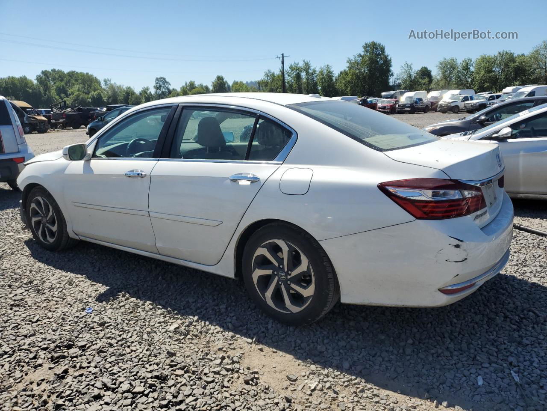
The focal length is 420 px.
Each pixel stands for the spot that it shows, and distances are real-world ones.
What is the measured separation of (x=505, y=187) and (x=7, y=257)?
6213 mm

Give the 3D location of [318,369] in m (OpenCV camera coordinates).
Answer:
(0.27, 1.00, 2.59)

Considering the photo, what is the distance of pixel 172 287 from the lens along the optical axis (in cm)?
375

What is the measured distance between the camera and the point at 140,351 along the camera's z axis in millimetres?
2787

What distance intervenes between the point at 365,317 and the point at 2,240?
15.1 feet

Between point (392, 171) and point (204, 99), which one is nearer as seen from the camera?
point (392, 171)

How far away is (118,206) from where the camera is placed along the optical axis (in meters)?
3.74

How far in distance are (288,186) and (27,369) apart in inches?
78.9

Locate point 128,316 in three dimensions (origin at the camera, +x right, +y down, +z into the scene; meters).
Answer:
(-1.11, 0.85, 3.26)

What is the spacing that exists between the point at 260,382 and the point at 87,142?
9.85 ft

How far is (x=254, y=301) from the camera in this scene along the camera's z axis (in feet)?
10.4

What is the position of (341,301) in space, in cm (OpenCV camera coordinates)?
(44, 62, 273)

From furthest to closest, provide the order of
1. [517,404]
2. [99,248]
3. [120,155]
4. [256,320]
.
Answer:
[99,248] → [120,155] → [256,320] → [517,404]

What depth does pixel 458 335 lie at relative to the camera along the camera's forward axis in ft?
9.40

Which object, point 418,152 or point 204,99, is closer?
point 418,152

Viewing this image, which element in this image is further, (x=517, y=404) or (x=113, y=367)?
(x=113, y=367)

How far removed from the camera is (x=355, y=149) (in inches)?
107

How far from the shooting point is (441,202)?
2.41 meters

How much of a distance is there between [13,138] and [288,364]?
736cm

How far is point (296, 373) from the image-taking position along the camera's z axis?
2.56 meters

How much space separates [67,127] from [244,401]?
42520mm

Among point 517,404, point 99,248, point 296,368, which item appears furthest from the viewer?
point 99,248

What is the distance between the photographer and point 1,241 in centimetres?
526
